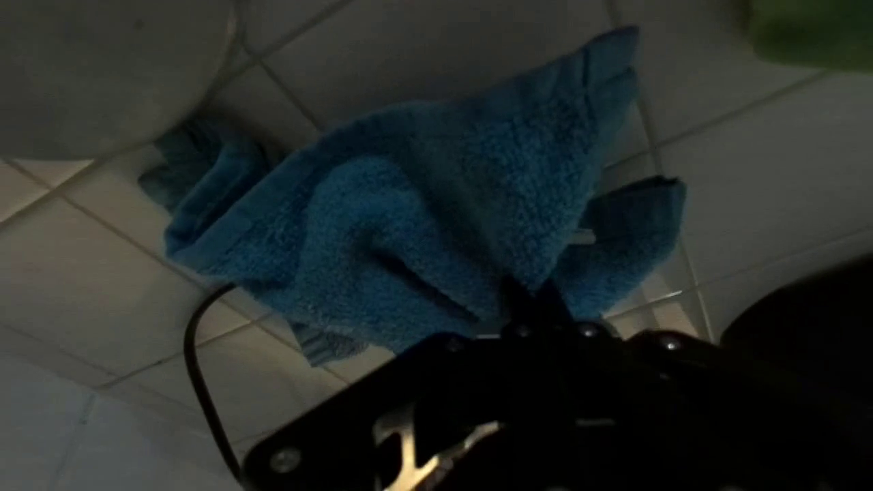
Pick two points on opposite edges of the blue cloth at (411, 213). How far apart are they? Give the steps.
Actual size: about 14.0 cm
Edge pixels: (181, 263), (599, 174)
Size in the image = sqrt((599 - 181)^2 + (263 - 174)^2) = 427 px
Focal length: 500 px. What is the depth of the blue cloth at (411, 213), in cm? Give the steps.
Distance = focal length * actual size / size in the image = 500 * 14.0 / 427 = 16.4 cm
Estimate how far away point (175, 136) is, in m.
0.18
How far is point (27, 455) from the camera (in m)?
0.28
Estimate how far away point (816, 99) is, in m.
0.20
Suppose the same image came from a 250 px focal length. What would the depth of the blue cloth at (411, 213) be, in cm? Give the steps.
Distance = focal length * actual size / size in the image = 250 * 14.0 / 427 = 8.2 cm
